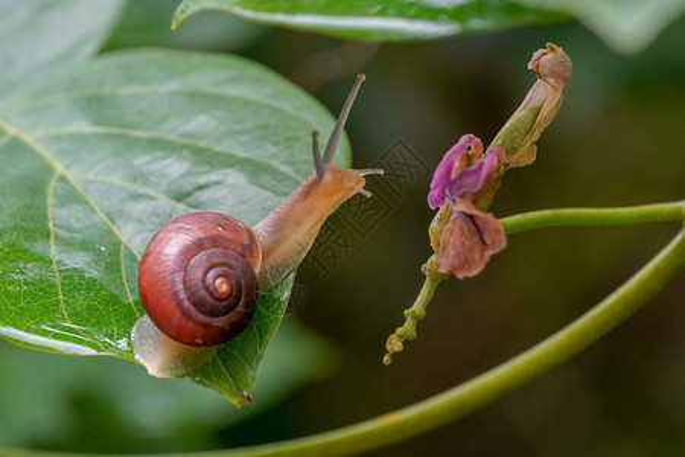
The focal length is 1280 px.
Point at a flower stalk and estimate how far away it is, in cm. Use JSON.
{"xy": [478, 189], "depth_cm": 14.3}
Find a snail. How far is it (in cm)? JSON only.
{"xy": [232, 264], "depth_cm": 16.7}
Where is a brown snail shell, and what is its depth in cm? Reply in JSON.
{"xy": [201, 278], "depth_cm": 16.6}
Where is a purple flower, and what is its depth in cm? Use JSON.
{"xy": [463, 200], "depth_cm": 14.3}
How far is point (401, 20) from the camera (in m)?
0.18
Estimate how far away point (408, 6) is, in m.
0.18
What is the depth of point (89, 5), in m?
0.24
